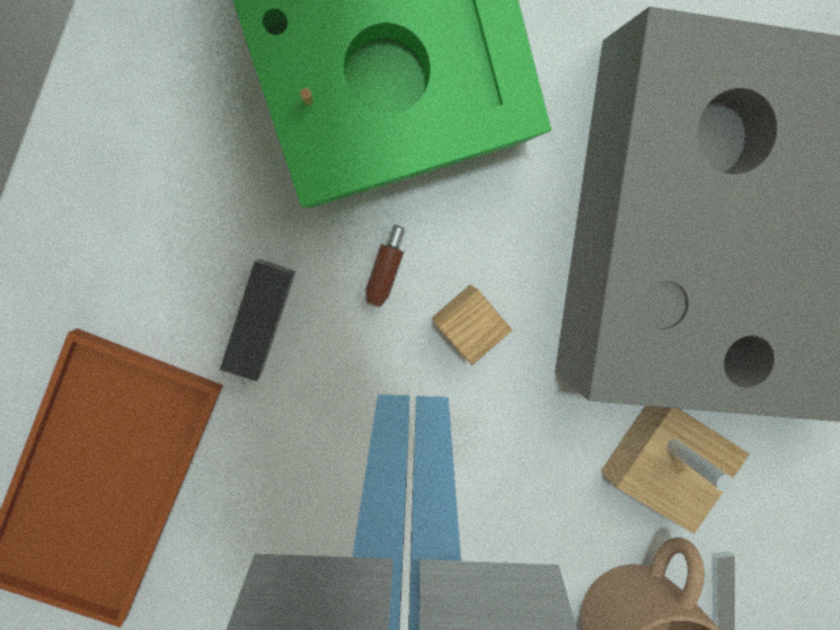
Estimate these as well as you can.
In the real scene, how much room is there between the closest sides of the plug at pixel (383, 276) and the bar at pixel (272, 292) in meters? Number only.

0.044

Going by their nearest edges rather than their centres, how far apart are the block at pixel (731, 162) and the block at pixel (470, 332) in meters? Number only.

0.040

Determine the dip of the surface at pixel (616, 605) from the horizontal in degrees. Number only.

87

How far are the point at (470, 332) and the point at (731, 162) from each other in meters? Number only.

0.184

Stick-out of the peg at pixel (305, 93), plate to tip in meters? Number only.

0.017

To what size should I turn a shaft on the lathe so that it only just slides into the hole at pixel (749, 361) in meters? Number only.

0.031

